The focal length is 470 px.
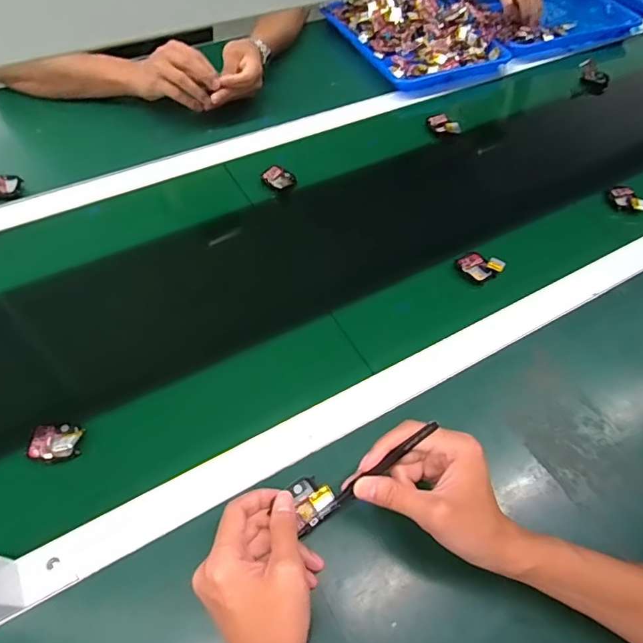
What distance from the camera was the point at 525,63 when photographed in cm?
86.8

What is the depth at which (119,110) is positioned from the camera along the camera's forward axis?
750mm

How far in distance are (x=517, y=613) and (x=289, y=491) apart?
21.7 centimetres

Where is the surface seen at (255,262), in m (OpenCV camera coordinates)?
(-0.121, -0.108, 0.871)

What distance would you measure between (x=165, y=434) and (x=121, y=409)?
6.5cm

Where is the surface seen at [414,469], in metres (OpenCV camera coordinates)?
(0.077, 0.122, 0.383)

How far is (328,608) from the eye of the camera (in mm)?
374

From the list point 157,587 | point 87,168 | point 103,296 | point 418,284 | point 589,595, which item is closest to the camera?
point 589,595

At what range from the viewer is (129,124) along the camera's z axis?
734 mm

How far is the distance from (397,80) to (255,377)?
1.841ft

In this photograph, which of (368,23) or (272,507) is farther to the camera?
(368,23)

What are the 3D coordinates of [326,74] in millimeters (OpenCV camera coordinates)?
(9, -436, 847)

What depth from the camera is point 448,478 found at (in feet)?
1.154

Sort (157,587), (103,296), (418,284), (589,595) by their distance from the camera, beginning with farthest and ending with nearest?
1. (103,296)
2. (418,284)
3. (157,587)
4. (589,595)

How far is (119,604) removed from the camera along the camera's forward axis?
0.372m

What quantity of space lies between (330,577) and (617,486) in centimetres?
28.4

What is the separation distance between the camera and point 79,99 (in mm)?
764

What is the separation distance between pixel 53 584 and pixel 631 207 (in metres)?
0.804

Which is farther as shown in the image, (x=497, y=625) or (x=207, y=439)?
(x=207, y=439)

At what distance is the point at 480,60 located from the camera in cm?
88.2

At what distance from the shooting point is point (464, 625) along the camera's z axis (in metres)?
0.377

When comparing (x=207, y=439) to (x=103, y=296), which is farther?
(x=103, y=296)

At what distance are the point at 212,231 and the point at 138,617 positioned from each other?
627 mm
